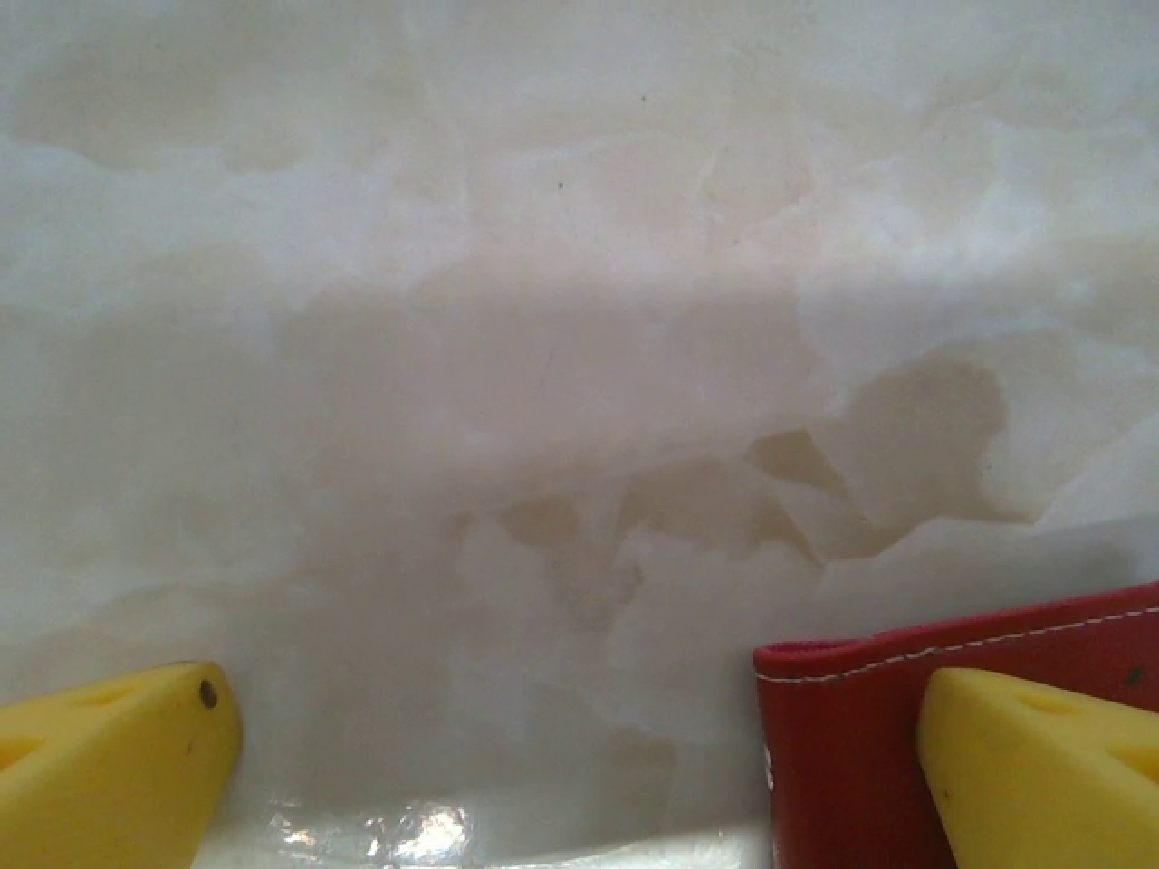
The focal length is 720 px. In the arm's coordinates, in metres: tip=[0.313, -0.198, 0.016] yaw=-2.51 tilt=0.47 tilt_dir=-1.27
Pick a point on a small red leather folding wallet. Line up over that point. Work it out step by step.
Small red leather folding wallet: at (839, 701)
Spot straight below the gripper: (567, 686)
Offset right in the picture ~ 0.035 m
Offset up in the picture ~ -0.001 m
Picture right, in the arm's axes = (cos(yaw), sin(yaw)) = (cos(-2.51), sin(-2.51)) = (-0.807, -0.590)
Picture up, in the arm's axes = (-sin(yaw), cos(yaw)) = (0.590, -0.807)
Move = offset right * picture right + offset up * picture up = 0.035 * (-0.807, -0.590) + (-0.001) * (0.590, -0.807) = (-0.029, -0.020) m
New position = tip + move = (0.313, -0.198) + (-0.029, -0.020) = (0.284, -0.218) m
Length of the move = sqrt((-0.029)**2 + (-0.020)**2) = 0.035 m
Already lined up (within 0.02 m)? 0.035 >= 0.02, so no
